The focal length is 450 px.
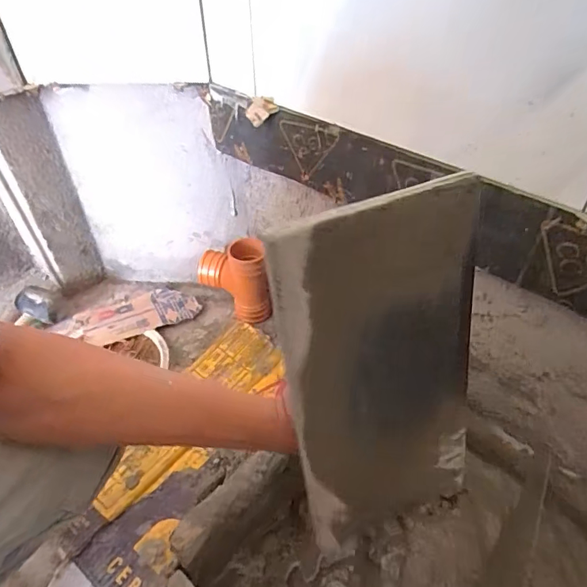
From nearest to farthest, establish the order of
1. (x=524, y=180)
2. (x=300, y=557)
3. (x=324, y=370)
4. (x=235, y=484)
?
(x=324, y=370), (x=524, y=180), (x=235, y=484), (x=300, y=557)

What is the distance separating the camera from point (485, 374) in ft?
1.953

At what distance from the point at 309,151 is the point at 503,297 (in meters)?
0.297

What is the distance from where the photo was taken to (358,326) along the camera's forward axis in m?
0.283

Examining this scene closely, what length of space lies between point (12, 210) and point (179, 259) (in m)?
0.306

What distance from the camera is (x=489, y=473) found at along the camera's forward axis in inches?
21.87

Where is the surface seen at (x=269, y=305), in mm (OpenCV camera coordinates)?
(-43, 21, 805)

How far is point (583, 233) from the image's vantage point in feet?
1.307

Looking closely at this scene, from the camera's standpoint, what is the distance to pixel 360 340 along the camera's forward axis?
0.289m

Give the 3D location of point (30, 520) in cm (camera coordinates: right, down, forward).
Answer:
(-21.7, 18.8, 37.6)

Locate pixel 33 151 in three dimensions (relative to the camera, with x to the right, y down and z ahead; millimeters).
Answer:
(-398, -218, 697)

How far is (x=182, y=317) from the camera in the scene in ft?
2.741

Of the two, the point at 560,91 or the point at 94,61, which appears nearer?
the point at 560,91

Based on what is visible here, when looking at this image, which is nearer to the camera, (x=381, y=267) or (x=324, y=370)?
(x=381, y=267)

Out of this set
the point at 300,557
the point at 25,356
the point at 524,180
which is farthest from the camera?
the point at 300,557

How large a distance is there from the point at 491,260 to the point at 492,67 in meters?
0.190

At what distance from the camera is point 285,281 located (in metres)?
0.242

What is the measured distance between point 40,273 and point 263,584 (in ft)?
2.428

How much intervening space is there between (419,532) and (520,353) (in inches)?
9.48

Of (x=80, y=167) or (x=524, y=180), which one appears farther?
(x=80, y=167)

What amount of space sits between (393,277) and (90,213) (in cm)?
70.4

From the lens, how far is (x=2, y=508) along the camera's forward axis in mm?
347

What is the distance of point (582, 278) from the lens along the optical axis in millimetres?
418
